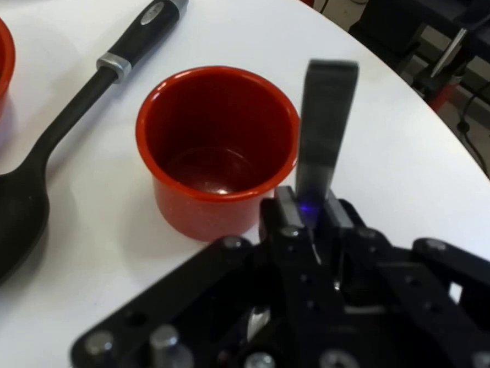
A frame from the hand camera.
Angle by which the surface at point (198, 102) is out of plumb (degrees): 1
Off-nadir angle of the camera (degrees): 29
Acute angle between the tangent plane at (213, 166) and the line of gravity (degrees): 85
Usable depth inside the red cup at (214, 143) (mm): 83
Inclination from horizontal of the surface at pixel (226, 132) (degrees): 89
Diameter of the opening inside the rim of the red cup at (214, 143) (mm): 83
